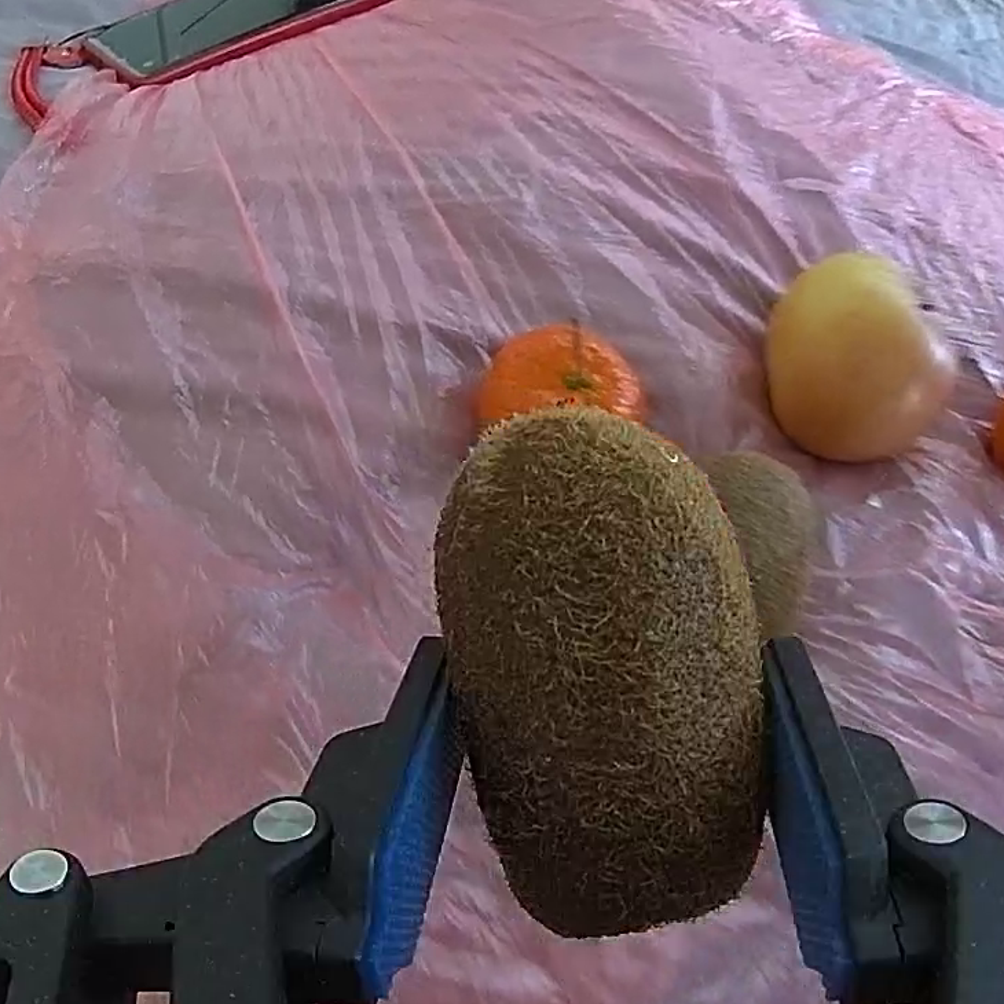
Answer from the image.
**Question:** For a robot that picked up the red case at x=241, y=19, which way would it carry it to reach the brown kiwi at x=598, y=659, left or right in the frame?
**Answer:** right

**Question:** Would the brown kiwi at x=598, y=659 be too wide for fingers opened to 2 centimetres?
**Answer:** yep

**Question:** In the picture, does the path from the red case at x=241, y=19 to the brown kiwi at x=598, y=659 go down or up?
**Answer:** down

